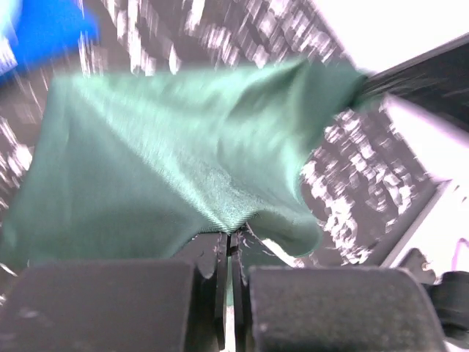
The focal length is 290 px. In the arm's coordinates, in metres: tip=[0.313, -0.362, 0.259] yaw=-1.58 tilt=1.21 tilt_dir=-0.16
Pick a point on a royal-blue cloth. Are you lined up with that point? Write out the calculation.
Royal-blue cloth: pixel (51, 26)
Where the gripper would land if lowered straight down: (163, 247)
Gap right in the picture ≈ -0.162 m
Gap up in the picture ≈ 0.253 m
Picture right, in the arm's axes = (cos(yaw), sin(yaw)) = (cos(-1.58), sin(-1.58)) = (-0.009, -1.000)
Picture up, in the arm's axes = (-sin(yaw), cos(yaw)) = (1.000, -0.009)
Move = gap right × picture right + gap up × picture up = -0.162 × (-0.009, -1.000) + 0.253 × (1.000, -0.009) = (0.254, 0.160) m
Goal = tip + move = (0.313, -0.362) + (0.254, 0.160) = (0.567, -0.202) m
Length of the move = √(0.254² + 0.160²) = 0.300 m
Lined up (within 0.02 m)? 0.300 ≥ 0.02, so no
